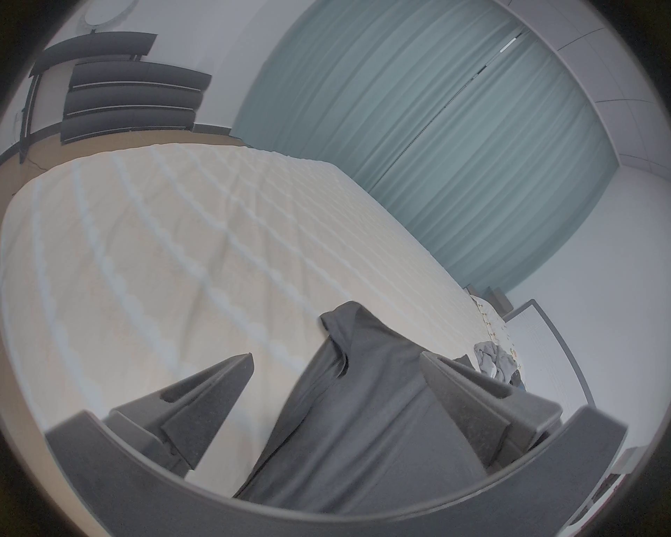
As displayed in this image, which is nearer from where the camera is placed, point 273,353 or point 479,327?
point 273,353

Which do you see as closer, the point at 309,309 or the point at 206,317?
the point at 206,317

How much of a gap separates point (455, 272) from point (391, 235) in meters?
1.108

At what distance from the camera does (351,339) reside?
24.2 centimetres

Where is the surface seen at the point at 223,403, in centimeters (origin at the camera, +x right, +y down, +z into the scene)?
(-5.0, 6.2, 6.2)

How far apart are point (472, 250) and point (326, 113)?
5.530 ft

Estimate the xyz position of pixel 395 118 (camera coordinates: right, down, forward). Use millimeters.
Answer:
(456, -1125, 1079)

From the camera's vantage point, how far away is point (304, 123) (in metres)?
1.282

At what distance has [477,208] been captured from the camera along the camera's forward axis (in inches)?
46.21

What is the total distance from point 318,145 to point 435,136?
3.066 ft

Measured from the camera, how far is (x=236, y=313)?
0.568 feet

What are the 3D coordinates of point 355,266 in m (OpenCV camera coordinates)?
(0.046, -0.004, 0.389)

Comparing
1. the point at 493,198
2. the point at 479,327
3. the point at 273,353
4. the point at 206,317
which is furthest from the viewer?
the point at 493,198

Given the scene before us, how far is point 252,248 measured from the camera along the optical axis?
243 millimetres

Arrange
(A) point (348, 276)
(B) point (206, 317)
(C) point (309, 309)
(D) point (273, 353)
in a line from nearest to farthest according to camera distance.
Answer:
1. (B) point (206, 317)
2. (D) point (273, 353)
3. (C) point (309, 309)
4. (A) point (348, 276)

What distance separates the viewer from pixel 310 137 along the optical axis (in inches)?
52.18

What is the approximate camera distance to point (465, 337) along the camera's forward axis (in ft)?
1.893

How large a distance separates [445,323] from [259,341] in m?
0.573

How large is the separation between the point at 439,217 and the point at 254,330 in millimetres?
1547

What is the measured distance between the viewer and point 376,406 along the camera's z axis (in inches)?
7.48

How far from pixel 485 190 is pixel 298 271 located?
63.27 inches

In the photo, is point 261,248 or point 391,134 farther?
point 391,134

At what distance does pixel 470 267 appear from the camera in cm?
140.5
